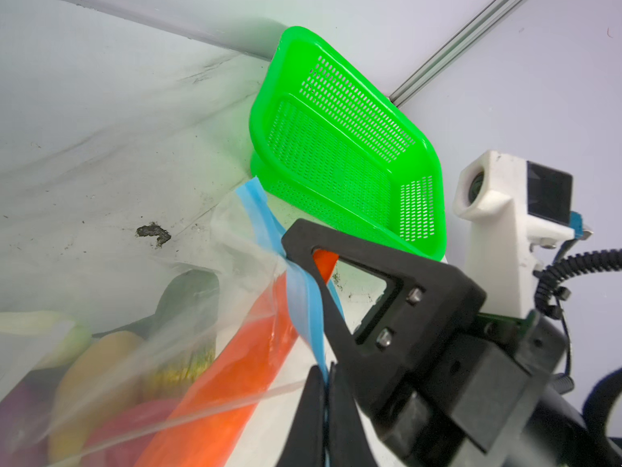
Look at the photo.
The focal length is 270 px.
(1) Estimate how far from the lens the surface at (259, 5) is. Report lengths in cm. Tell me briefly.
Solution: The camera is 42.0 cm from the surface at (259, 5).
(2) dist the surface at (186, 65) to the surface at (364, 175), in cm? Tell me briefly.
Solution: approx 33.9 cm
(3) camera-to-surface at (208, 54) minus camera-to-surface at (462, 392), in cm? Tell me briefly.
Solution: The surface at (208, 54) is 33.4 cm farther back.
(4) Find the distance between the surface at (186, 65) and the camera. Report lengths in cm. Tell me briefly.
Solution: It's about 39.3 cm away.
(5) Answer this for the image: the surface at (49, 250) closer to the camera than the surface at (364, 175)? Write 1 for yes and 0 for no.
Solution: 1
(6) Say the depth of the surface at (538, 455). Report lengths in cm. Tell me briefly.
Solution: 9.8 cm.
